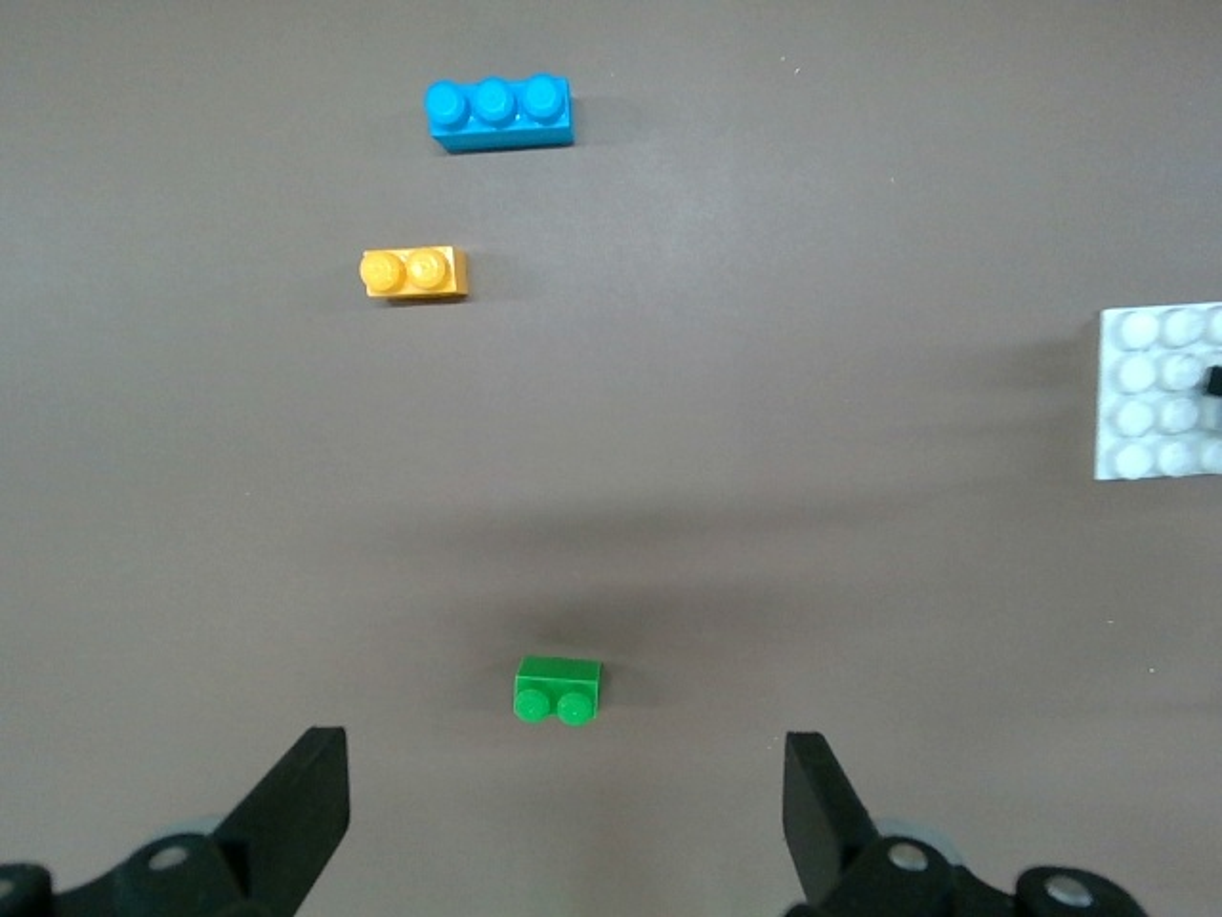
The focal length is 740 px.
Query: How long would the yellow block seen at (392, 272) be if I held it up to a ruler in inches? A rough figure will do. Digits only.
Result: 3
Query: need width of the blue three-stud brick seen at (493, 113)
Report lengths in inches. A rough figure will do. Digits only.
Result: 2
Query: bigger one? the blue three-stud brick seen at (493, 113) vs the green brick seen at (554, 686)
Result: blue three-stud brick
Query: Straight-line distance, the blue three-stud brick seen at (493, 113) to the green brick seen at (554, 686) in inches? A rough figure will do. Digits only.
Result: 16
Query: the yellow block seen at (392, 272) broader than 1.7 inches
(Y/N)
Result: N
